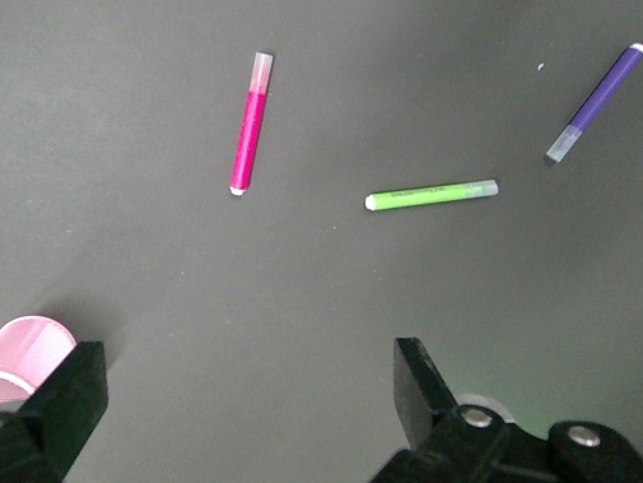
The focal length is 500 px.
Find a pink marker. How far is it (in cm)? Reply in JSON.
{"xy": [255, 103], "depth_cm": 45.4}
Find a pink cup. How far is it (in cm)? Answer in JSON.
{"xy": [31, 344], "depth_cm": 45.5}
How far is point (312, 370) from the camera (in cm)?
53.7
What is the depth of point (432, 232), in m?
0.508
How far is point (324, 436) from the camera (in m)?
0.559
